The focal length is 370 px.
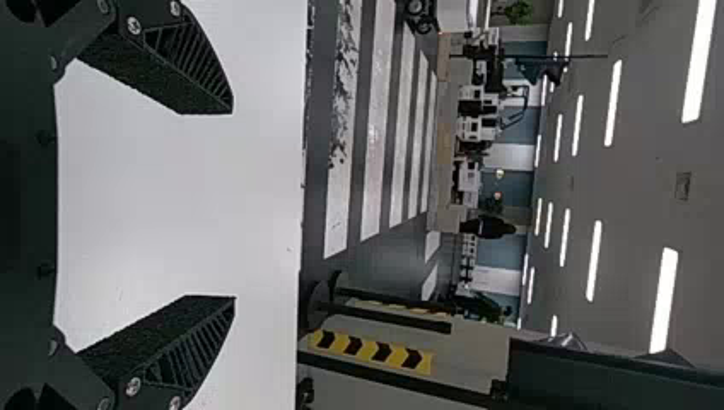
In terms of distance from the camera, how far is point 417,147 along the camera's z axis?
5.14 metres

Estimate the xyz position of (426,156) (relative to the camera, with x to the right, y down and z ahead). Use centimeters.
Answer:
(92.2, -74.6, 588.6)

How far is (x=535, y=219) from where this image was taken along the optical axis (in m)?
11.00

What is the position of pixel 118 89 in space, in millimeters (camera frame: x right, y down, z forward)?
(-202, -92, 298)

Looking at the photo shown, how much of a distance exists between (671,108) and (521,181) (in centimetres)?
767.8

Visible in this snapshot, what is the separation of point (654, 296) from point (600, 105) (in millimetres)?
3799

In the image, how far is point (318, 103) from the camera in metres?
2.25

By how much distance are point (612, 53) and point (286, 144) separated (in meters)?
6.92

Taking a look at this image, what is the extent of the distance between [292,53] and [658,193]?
447.7 centimetres

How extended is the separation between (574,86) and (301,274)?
27.537ft

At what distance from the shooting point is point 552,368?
1.38m

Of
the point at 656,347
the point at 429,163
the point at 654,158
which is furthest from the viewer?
the point at 429,163

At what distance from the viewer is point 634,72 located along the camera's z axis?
477.4 centimetres

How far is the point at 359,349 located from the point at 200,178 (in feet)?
7.08

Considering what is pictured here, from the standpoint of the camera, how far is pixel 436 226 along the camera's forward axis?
6.52 m

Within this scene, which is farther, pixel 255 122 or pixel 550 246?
pixel 550 246

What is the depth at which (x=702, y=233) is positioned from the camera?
2.93 meters

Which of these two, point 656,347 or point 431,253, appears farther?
point 431,253

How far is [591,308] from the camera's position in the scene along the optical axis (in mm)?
5539

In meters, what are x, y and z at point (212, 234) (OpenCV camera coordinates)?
(-0.174, 0.035, 0.415)

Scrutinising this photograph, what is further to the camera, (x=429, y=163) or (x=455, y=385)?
(x=429, y=163)

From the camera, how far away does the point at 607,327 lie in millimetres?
4860

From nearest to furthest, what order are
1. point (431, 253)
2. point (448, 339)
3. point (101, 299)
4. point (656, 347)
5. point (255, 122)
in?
point (101, 299) → point (255, 122) → point (448, 339) → point (656, 347) → point (431, 253)
